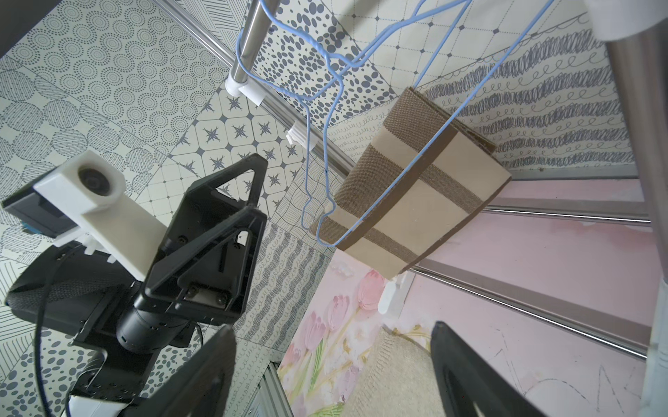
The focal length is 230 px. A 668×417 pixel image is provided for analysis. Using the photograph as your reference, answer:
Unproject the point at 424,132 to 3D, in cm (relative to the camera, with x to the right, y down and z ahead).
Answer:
(13.4, -9.5, 33.4)

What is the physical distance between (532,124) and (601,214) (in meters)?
0.17

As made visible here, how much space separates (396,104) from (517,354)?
1.312 feet

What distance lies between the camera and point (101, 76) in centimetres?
57.5

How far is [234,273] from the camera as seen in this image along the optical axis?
0.18 meters

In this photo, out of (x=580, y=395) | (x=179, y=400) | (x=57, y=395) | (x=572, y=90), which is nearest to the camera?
(x=179, y=400)

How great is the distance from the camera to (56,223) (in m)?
0.15

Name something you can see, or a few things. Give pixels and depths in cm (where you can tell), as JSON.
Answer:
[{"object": "striped scarf", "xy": [434, 202], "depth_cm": 40.2}, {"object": "blue hanger", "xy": [416, 158]}]

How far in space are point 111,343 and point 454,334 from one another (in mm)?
296

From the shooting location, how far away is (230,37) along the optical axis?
2.092ft

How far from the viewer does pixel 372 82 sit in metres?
0.51

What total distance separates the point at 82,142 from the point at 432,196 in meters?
0.80

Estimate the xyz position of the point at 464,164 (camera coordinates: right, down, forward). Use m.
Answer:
(0.209, -0.057, 0.366)

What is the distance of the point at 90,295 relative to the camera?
20.0 centimetres

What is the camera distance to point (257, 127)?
30.24 inches

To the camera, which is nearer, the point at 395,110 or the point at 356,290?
the point at 395,110

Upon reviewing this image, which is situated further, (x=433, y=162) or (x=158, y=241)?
(x=433, y=162)

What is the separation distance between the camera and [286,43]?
0.55m
